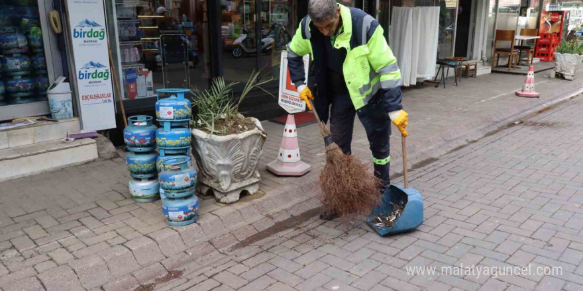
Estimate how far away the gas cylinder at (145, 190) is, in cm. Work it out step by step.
Edges: (129, 190), (159, 190)
Real size: about 29.7 cm
Size in pixels = 159 - 129 = 30 px
Focal length: about 460 px
Depth = focal length * real size / size in pixels = 460 * 29.7 / 30 = 455.4 cm
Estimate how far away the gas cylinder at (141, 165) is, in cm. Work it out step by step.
Edges: (126, 165), (156, 165)
Real size: about 28.6 cm
Size in pixels = 156 - 126 = 30 px
Depth = focal length * real size / size in pixels = 460 * 28.6 / 30 = 438.5 cm
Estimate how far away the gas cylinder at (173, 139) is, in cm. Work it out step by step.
Edges: (155, 141), (191, 141)
Real size: about 33.0 cm
Size in pixels = 191 - 155 = 36 px
Depth = focal length * real size / size in pixels = 460 * 33.0 / 36 = 421.7 cm
